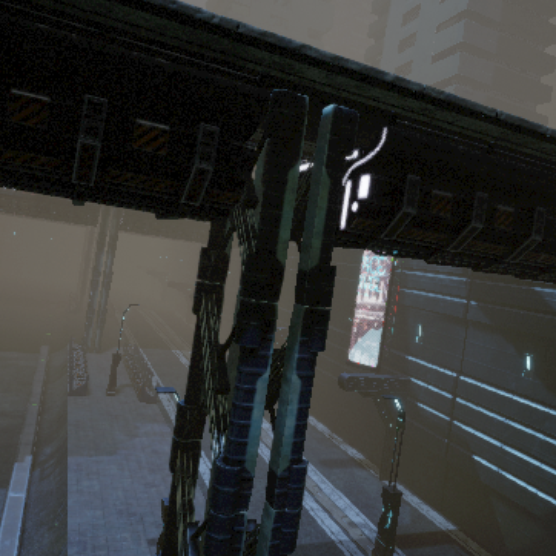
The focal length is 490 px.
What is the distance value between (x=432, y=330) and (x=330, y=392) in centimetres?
963

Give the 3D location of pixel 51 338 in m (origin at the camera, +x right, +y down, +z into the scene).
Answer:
(-21.45, 5.59, 46.62)

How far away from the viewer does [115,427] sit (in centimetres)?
2534

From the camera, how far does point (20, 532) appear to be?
1643 centimetres

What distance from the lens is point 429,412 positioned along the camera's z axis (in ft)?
73.8

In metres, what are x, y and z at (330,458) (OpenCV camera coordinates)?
(2.70, 9.14, 25.73)

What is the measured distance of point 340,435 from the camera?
96.5 ft

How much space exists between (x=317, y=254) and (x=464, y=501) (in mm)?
17615

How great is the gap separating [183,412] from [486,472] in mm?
14839

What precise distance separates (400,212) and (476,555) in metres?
16.9

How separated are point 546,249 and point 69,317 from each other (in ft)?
175

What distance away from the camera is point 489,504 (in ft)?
63.6

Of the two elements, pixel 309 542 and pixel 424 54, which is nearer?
pixel 309 542

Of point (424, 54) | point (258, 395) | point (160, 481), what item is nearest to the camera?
point (258, 395)

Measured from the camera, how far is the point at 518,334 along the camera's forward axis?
745 inches

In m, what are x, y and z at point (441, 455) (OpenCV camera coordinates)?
(6.99, 7.51, 21.58)

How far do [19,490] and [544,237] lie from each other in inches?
774

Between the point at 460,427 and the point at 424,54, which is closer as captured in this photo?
the point at 460,427

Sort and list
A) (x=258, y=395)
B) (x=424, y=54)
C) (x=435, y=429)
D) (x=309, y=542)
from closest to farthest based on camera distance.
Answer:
(x=258, y=395)
(x=309, y=542)
(x=435, y=429)
(x=424, y=54)

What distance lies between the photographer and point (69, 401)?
92.0 feet

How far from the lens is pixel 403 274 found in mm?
25218

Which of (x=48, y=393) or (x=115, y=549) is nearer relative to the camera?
(x=115, y=549)

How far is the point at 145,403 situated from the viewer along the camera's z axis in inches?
1171
